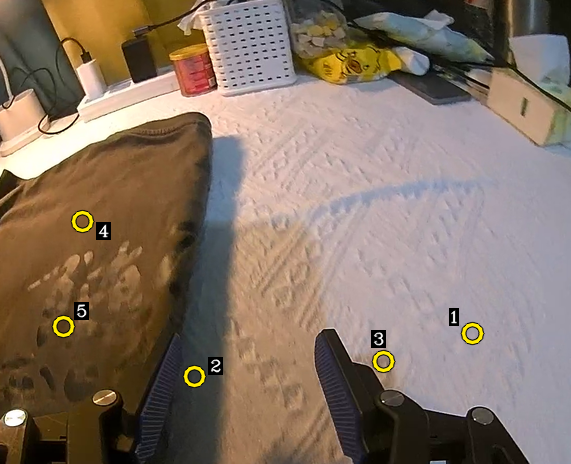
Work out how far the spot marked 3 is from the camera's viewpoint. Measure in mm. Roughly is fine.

roughly 136 millimeters

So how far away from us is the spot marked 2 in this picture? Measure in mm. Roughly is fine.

roughly 137 millimeters

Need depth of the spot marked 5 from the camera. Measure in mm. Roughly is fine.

roughly 149 millimeters

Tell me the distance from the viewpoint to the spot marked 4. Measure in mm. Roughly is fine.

roughly 208 millimeters

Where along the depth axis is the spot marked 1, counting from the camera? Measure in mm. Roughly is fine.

roughly 138 millimeters

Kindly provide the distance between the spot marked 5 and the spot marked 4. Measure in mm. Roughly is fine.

roughly 91 millimeters

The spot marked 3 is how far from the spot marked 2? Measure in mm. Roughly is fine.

roughly 90 millimeters

